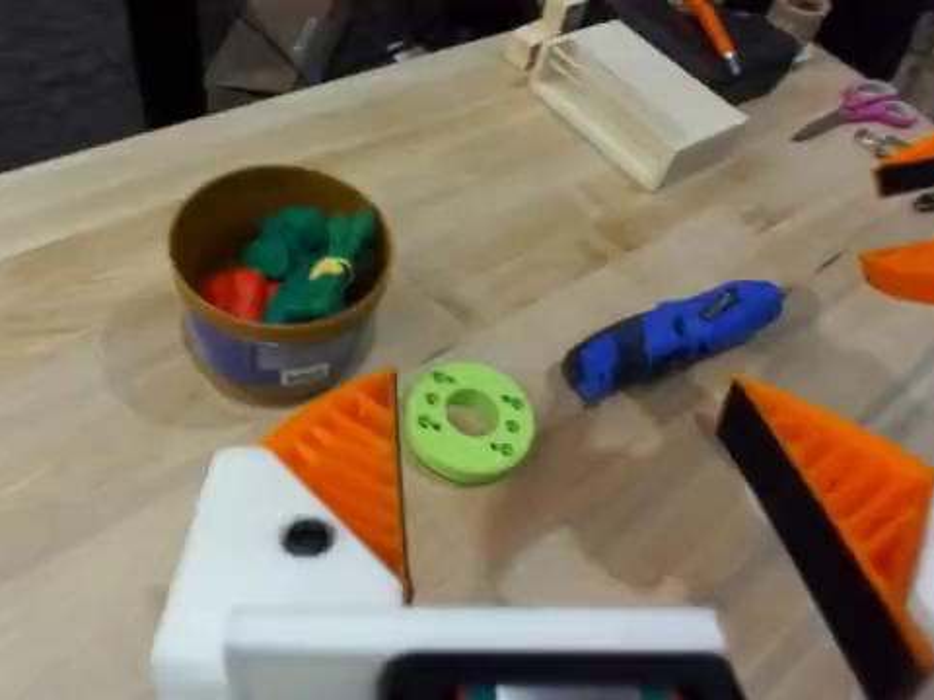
Estimate the blue screwdriver's real width, not how big it looks in the image. Use centimetres.

The breadth of the blue screwdriver is about 5.1 cm.

What's the straight distance from the blue screwdriver at pixel (x=664, y=339) over to the bucket at pixel (x=271, y=362)? Use centimetres.

The 3D distance between the blue screwdriver at pixel (x=664, y=339) and the bucket at pixel (x=271, y=362) comes to 28.8 cm.

Give an estimate of the overall length of the white holder block at pixel (x=650, y=117). Use centimetres.

A ruler laid along the white holder block at pixel (x=650, y=117) would read about 20.2 cm.

Tell me how wide the white holder block at pixel (x=650, y=117) is. Use centimetres.

In reality, the white holder block at pixel (x=650, y=117) is 11.8 cm wide.

Report the depth value at the blue screwdriver. Use centimetres.

The blue screwdriver sits 52.1 cm from the camera.

